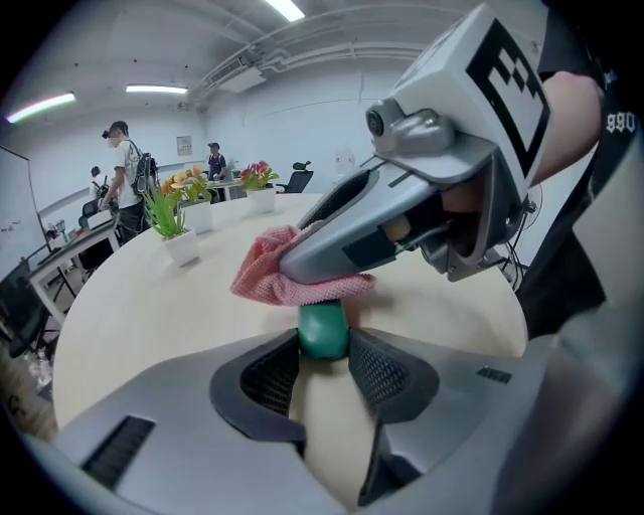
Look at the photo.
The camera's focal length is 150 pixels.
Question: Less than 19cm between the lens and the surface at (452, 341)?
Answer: Yes.

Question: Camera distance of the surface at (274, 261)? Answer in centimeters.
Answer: 11.9

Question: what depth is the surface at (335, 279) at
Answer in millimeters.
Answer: 115

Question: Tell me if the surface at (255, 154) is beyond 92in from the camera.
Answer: Yes.

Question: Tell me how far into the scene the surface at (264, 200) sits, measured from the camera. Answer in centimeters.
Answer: 42.9

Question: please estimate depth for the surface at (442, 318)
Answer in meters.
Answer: 0.128

